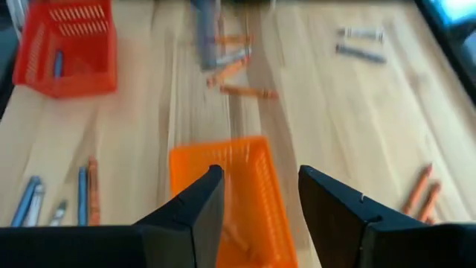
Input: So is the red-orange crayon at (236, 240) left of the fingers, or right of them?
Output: left
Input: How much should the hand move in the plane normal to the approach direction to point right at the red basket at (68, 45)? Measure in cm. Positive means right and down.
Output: (-29.9, -5.5)
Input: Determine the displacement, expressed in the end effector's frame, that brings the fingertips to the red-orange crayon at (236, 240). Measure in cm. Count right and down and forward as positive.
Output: (-1.8, 16.1, 12.6)
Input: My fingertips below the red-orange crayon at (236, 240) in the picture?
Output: no
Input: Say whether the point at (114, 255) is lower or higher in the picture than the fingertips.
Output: lower
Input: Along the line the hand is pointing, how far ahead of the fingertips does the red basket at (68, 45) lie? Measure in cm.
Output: 32.2
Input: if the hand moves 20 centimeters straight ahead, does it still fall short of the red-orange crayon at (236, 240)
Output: no
